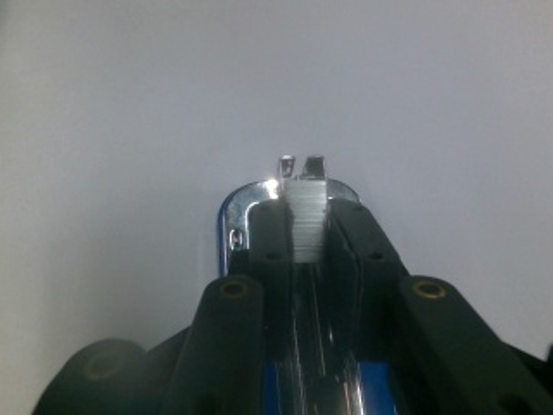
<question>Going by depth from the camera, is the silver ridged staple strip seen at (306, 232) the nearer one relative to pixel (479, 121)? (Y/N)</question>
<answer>Y.</answer>
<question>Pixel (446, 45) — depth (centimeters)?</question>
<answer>Depth: 19.8 centimeters.</answer>
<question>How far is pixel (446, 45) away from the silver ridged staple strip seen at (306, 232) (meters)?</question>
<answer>Roughly 0.160 meters.</answer>
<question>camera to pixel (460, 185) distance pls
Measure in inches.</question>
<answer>6.5 inches from the camera.</answer>
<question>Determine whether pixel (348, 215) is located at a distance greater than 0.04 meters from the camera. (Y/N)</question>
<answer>Y.</answer>
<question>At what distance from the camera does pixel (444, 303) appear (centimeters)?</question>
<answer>Roughly 6.4 centimeters from the viewpoint.</answer>
